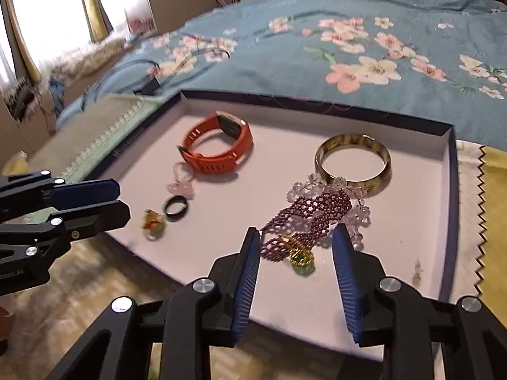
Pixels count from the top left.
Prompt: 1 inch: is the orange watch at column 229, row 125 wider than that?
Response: yes

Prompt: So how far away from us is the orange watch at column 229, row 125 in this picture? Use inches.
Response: Close to 10.0 inches.

